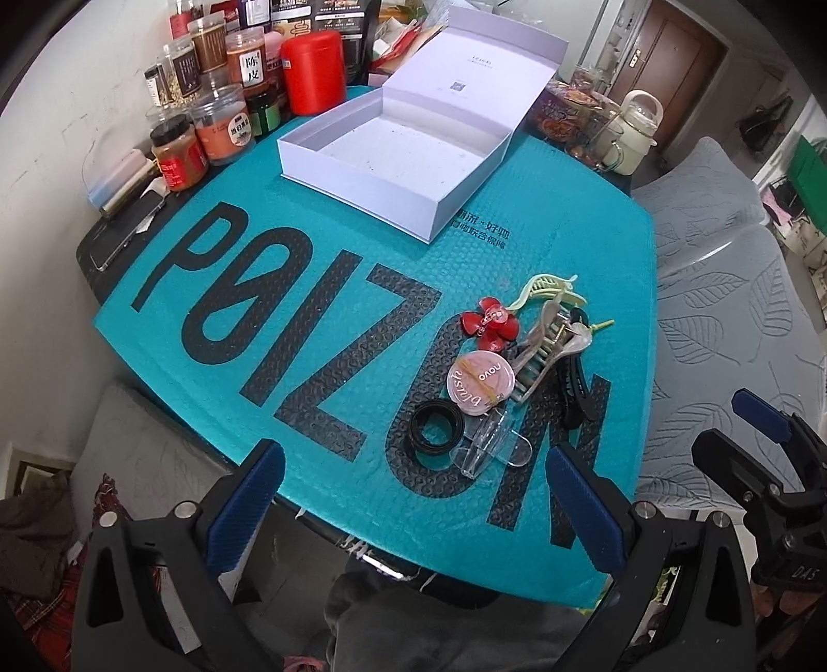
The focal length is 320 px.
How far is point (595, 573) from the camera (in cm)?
19.6
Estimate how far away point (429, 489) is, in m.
0.23
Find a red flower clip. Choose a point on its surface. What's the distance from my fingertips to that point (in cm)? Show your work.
Where the fingertips would meet: pixel (411, 432), depth ≈ 13.1 cm
Red flower clip: pixel (492, 327), depth ≈ 26.8 cm
Ahead = object depth − fingertip depth = 26.8 − 13.1 = 13.7 cm
Right of the fingertips ≈ 7.0 cm
Down from the fingertips ≈ -5.3 cm
Distance = √(ahead² + right² + down²) = √(13.7² + 7.0² + (-5.3)²) = 16.3 cm
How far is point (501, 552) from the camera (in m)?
0.21
